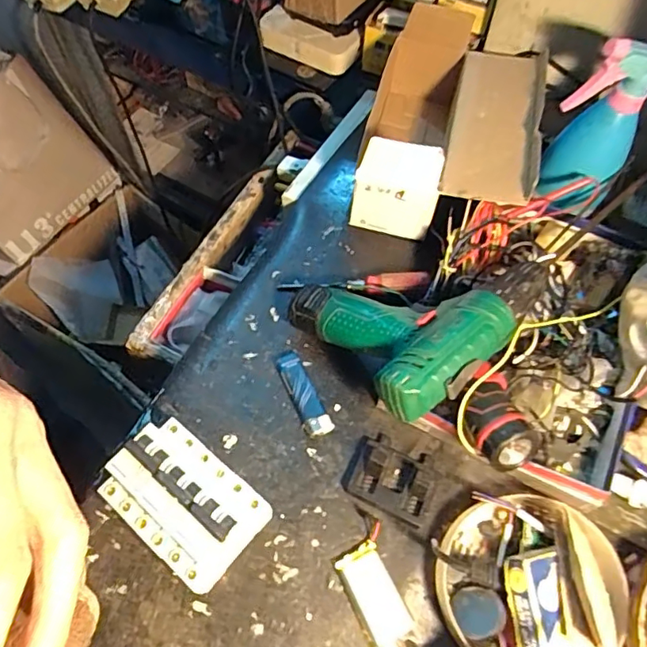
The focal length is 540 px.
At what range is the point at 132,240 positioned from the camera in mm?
1233

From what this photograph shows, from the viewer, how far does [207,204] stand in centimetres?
122.3

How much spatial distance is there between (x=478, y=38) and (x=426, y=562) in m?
0.618

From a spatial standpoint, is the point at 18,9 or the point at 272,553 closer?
the point at 272,553

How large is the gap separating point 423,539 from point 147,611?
0.222 metres

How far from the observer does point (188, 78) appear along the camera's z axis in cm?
102.0

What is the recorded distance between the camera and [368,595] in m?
0.428

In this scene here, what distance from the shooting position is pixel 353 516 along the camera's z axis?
0.458 metres

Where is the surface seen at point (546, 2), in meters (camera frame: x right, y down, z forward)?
(0.246, -0.354, 0.587)

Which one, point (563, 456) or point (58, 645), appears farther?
point (563, 456)

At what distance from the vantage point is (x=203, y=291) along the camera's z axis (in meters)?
0.654

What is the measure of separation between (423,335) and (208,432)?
210 millimetres

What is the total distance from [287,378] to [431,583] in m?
0.208

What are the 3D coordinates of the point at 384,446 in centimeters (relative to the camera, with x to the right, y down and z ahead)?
(5.4, 10.8, 48.1)

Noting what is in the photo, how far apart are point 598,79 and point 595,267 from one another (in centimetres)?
17.7

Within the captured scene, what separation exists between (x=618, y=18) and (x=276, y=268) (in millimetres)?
466

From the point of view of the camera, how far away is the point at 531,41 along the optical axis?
645 mm

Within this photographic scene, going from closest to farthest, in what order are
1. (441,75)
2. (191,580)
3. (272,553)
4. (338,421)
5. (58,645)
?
(58,645) < (191,580) < (272,553) < (338,421) < (441,75)

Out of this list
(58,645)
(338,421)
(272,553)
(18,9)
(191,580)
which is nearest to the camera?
(58,645)

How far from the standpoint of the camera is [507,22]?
25.04 inches

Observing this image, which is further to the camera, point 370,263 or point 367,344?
point 370,263

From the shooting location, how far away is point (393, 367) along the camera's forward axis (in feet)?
1.329

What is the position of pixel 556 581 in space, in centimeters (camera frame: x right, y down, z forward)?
(16.5, 18.3, 39.1)
